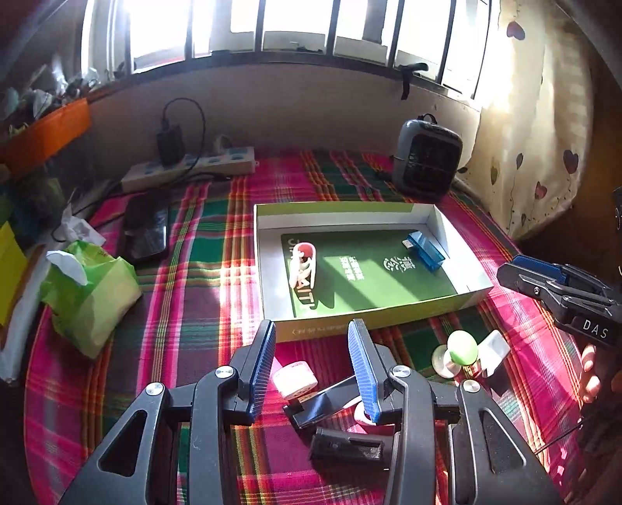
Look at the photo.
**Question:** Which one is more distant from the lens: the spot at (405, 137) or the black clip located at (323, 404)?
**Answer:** Probably the spot at (405, 137).

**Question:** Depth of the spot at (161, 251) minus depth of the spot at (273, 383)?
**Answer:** The spot at (161, 251) is 2.7 in farther back.

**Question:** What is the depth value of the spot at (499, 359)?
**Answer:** Approximately 6.3 in.

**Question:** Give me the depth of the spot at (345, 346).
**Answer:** 7.4 in from the camera.

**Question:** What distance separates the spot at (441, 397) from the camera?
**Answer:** Close to 2.6 in.

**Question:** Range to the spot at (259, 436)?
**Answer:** I'd estimate 5.2 in.

